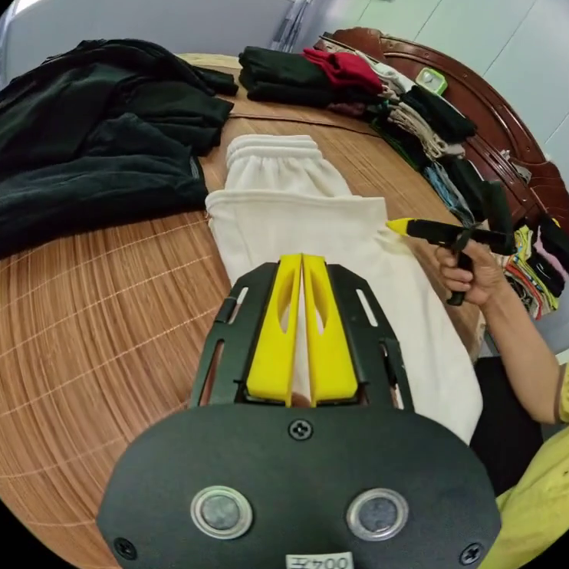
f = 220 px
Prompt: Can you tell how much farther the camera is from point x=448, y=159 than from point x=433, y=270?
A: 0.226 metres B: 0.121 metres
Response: A

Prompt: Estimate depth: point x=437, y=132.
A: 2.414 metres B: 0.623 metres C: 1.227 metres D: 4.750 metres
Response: B

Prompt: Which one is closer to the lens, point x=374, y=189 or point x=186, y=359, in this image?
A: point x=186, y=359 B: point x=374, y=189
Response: A

